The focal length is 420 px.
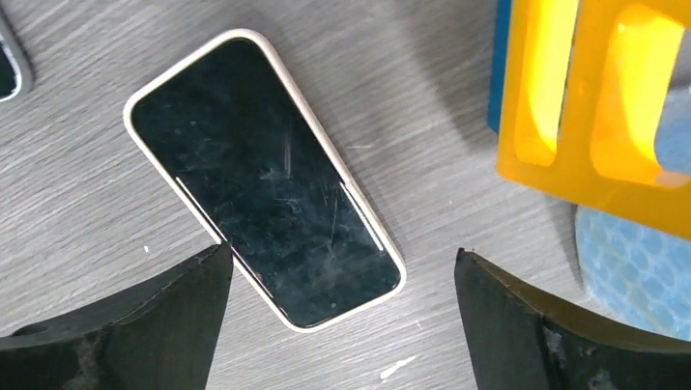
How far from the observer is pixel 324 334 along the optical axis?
25.4 centimetres

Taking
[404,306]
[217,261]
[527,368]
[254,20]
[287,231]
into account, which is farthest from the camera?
[404,306]

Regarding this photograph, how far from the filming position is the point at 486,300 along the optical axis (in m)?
0.114

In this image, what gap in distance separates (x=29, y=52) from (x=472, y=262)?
0.691 ft

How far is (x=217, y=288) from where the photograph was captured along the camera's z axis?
0.449ft

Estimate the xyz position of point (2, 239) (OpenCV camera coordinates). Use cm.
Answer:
(-19.2, 2.5, 23.2)

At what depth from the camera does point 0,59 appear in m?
0.185

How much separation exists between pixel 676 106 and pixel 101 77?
0.262 meters

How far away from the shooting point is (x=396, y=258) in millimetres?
218

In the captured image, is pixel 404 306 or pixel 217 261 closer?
pixel 217 261

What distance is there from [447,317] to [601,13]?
18.5cm

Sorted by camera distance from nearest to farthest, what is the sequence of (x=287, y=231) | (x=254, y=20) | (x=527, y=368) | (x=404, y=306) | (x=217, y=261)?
(x=527, y=368) → (x=217, y=261) → (x=254, y=20) → (x=287, y=231) → (x=404, y=306)

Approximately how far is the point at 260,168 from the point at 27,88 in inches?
4.42

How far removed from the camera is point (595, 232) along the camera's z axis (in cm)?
19.6

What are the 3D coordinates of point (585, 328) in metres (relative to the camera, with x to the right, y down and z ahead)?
(0.045, 0.025, 0.077)

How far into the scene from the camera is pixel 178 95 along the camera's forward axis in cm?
18.8

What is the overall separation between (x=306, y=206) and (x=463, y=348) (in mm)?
137

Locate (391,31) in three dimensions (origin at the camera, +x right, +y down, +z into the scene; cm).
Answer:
(2.0, -7.1, 18.4)

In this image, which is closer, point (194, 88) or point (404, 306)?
point (194, 88)

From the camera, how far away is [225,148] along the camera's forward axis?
197 millimetres

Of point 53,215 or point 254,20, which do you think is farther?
point 53,215

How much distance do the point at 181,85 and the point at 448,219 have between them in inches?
5.70

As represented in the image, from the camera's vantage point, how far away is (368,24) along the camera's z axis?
0.183m
